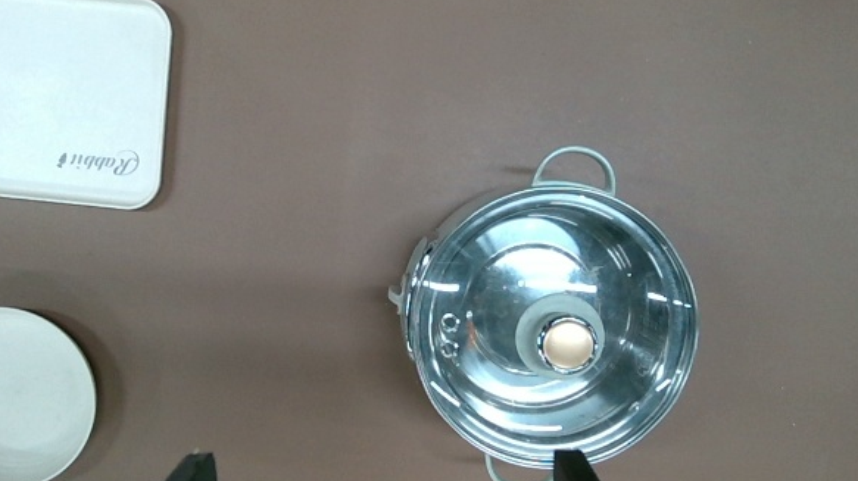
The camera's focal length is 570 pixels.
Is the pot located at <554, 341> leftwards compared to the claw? No
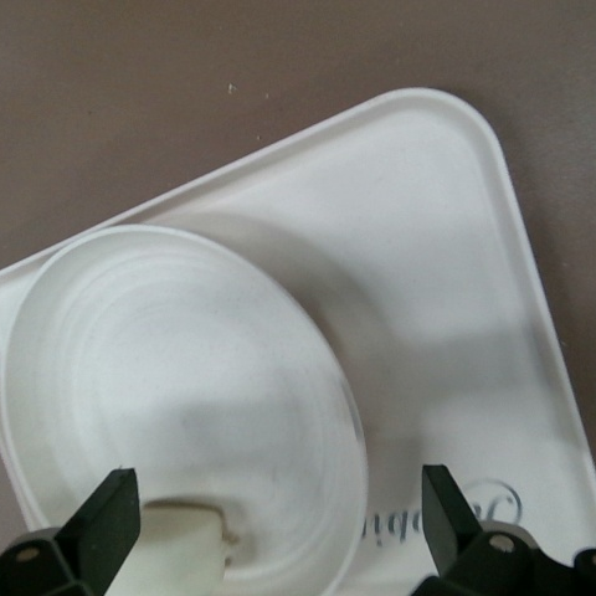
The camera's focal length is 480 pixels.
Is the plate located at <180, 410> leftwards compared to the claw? Yes
